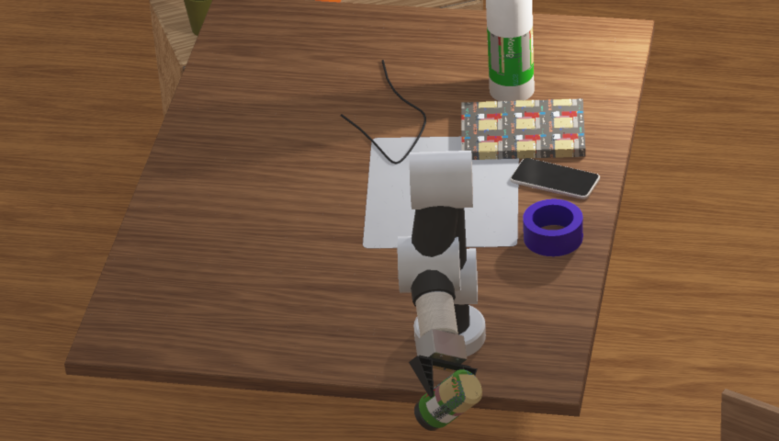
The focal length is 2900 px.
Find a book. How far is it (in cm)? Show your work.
Pixel: (524, 129)
Edge pixels: (461, 131), (584, 127)
Apparent size = sqrt((584 - 461)^2 + (131 - 127)^2) = 123 px
Real size: about 23.4 cm
Distance = focal length * real size / apparent size = 2900 * 23.4 / 123 = 551.7 cm
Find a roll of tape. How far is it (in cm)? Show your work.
Pixel: (556, 238)
Edge pixels: (524, 227), (582, 227)
Apparent size = 582 - 524 = 58 px
Real size: about 10.7 cm
Distance = focal length * real size / apparent size = 2900 * 10.7 / 58 = 535.0 cm
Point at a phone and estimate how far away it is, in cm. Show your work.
Pixel: (555, 178)
Edge pixels: (516, 169), (593, 187)
Apparent size = sqrt((593 - 516)^2 + (187 - 169)^2) = 79 px
Real size: about 15.6 cm
Distance = focal length * real size / apparent size = 2900 * 15.6 / 79 = 572.7 cm
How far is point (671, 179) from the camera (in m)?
6.829
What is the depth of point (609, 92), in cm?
567.5
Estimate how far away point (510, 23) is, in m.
5.548
